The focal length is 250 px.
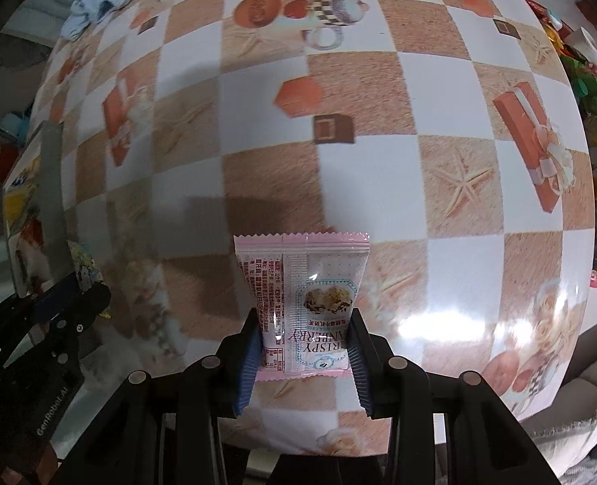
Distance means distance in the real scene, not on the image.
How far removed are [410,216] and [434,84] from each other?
0.291 feet

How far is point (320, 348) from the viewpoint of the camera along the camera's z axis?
0.346ft

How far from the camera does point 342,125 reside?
13.5 centimetres

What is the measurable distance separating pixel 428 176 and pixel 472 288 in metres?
0.08

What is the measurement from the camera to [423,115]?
12.3 cm

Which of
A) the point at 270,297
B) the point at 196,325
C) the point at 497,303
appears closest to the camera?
the point at 270,297

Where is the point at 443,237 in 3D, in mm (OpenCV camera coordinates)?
(86, -4, 132)

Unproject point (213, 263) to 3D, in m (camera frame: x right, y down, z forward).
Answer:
(-0.057, 0.014, 0.164)

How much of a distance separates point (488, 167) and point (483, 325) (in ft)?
0.34

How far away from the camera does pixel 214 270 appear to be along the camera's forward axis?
16.4 cm

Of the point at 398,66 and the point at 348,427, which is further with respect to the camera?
the point at 348,427

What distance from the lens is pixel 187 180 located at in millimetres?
158

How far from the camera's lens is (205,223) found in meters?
0.16

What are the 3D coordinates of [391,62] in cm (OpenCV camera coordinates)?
(5.8, -11.3, 12.1)

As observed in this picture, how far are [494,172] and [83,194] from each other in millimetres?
344

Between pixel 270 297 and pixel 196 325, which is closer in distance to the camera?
pixel 270 297

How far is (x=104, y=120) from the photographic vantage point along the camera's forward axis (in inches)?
6.56

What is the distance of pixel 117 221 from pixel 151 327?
0.10 m

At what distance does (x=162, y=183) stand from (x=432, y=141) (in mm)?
183

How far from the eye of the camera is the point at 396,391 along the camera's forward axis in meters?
0.06

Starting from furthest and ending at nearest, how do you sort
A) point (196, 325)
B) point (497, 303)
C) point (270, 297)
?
point (196, 325)
point (497, 303)
point (270, 297)

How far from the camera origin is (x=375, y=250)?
0.469 ft

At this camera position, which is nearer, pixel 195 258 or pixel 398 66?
pixel 398 66
